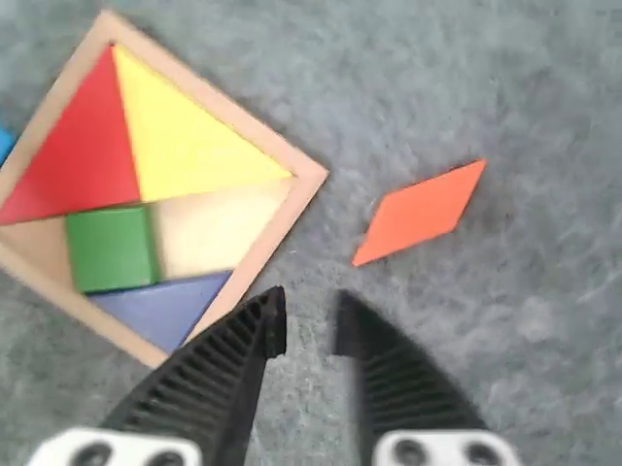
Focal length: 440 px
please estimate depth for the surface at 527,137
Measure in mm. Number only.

202

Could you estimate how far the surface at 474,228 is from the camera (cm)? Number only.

20.5

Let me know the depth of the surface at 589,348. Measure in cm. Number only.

21.0

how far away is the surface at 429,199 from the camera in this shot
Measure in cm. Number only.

19.8

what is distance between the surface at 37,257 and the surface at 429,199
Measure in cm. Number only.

17.8

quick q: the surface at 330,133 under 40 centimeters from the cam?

yes

